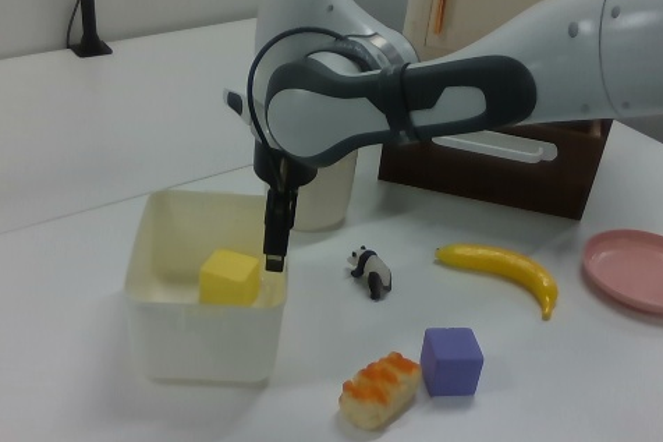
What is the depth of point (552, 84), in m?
0.663
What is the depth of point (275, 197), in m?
0.959
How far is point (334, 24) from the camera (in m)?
0.822
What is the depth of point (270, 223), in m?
0.943
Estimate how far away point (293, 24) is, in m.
0.824
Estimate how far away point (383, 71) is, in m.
0.720
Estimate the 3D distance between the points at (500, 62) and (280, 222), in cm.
35.8
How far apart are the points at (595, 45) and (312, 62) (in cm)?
24.8
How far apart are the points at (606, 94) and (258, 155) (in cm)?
41.0
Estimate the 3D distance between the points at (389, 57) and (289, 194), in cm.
22.2
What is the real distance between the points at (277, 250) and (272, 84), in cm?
24.8
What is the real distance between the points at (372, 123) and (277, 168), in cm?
23.0
